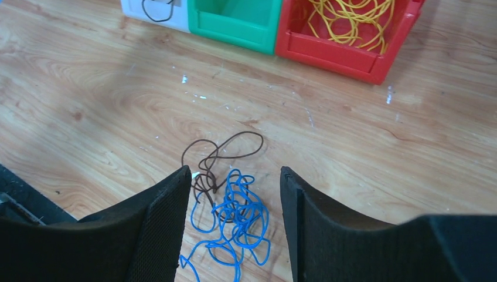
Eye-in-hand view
Euclidean distance, fingertips → the red bin at pixel (357, 63)?
Options: 12 cm | 19 cm
19 cm
how far in front of the tool tip is the green bin at pixel (235, 22), along the approach
Options: 22 cm | 13 cm
22 cm
